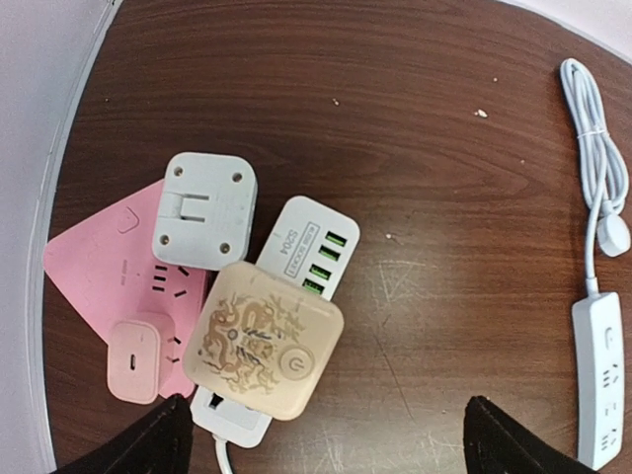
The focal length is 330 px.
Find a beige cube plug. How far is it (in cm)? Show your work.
Location: (267, 335)
Opposite edges: (201, 313), (323, 370)
Apparent span = √((323 - 201)² + (370 - 313)²) = 135 px
Real span ≈ 5.6 cm
Distance = focal length · real span / apparent span = 330 · 5.6 / 135 = 13.7 cm
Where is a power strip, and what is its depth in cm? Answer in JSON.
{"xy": [312, 241], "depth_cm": 19.6}
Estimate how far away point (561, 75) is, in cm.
25.8
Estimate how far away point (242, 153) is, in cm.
23.2
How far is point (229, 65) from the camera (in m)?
0.240
